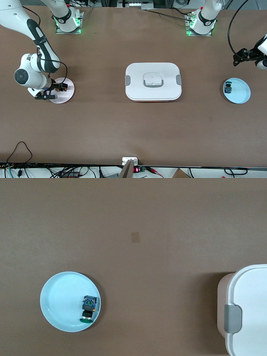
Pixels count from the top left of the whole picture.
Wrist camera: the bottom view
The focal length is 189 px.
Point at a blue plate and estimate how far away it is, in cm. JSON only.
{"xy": [57, 302], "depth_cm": 58.3}
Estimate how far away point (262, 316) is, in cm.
41.6
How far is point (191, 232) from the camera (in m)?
0.55
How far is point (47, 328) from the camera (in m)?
0.59
